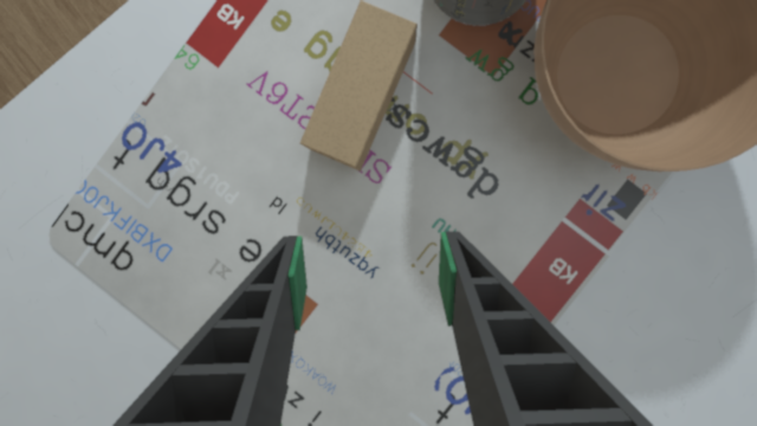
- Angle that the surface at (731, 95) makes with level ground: 64°
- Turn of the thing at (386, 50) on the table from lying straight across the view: 67°
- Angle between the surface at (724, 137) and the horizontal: 75°
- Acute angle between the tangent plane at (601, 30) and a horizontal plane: 0°
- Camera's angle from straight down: 3°
